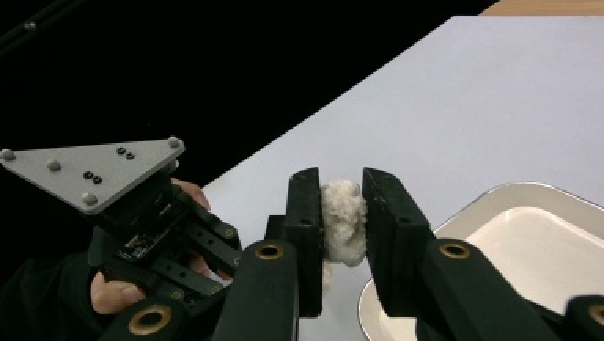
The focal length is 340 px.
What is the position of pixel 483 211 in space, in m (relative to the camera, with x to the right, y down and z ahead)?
(0.126, 0.028, 0.232)

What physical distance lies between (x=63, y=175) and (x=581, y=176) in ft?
1.125

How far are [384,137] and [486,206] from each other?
0.549 feet

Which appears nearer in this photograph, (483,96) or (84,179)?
(84,179)

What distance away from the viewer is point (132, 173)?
8.84 inches

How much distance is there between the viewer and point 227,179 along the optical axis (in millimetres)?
512

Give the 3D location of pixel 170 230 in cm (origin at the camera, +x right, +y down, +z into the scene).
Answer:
(-9.6, 4.4, 25.1)

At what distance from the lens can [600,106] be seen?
10.26 inches

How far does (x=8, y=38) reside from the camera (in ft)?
2.949

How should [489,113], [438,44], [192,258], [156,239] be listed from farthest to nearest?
1. [438,44]
2. [489,113]
3. [192,258]
4. [156,239]

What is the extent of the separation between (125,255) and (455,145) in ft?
0.953

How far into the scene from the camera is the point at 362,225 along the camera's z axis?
0.094 metres

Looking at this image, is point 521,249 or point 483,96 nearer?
point 521,249

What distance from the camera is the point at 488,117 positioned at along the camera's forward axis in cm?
32.0

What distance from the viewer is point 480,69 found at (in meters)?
0.386

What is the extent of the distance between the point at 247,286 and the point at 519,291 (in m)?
0.194

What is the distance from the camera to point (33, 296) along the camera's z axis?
1.190 ft
